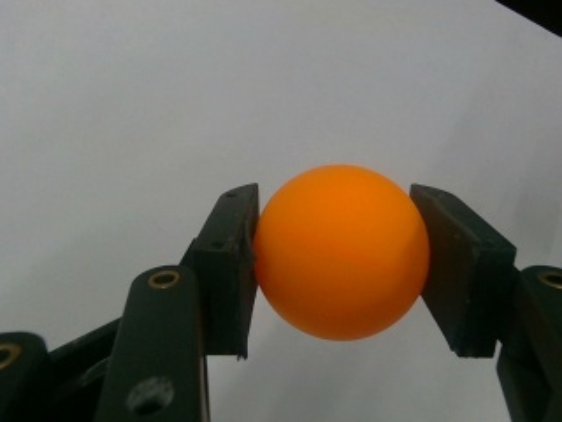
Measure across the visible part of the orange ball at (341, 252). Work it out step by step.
Actual span ~ 4.1 cm
Opposite edges: (255, 252), (429, 252)
Apparent span = 429 - 255 = 174 px
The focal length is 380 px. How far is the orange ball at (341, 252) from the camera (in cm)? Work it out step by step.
Distance from the camera = focal length * actual span / apparent span = 380 * 4.1 / 174 = 9.0 cm
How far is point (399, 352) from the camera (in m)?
0.179
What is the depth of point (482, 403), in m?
0.176
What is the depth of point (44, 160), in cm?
18.4
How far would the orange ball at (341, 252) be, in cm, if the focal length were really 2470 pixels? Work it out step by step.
Distance from the camera = focal length * actual span / apparent span = 2470 * 4.1 / 174 = 58.2 cm
